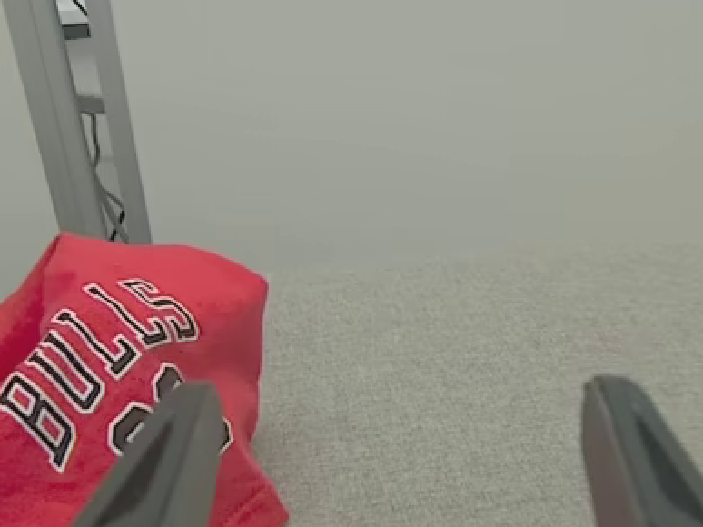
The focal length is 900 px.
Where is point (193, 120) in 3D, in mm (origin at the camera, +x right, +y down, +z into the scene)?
(-124, -110, 714)

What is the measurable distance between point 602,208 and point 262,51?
323mm

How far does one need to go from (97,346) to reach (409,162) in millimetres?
544

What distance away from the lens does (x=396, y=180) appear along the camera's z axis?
29.67 inches

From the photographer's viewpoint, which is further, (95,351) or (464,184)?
(464,184)

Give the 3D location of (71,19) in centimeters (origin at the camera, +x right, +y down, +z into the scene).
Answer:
(-20.5, -17.7, 67.5)

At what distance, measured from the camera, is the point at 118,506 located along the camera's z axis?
0.284 ft

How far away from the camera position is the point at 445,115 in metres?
0.736

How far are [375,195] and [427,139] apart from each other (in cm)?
6.4

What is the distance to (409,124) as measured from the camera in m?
0.736

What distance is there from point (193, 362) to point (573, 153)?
57.4 cm

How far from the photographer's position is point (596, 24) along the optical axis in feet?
2.362

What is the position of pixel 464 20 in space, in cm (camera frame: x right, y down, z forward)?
(8.6, -18.7, 70.6)

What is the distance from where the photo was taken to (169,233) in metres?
0.749

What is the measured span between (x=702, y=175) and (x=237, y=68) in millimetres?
412

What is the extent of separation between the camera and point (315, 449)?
31.0cm

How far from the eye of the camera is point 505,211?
77.9cm

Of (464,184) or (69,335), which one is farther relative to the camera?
(464,184)

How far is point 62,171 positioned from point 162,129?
0.275 ft

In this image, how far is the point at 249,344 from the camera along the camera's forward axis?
11.10 inches
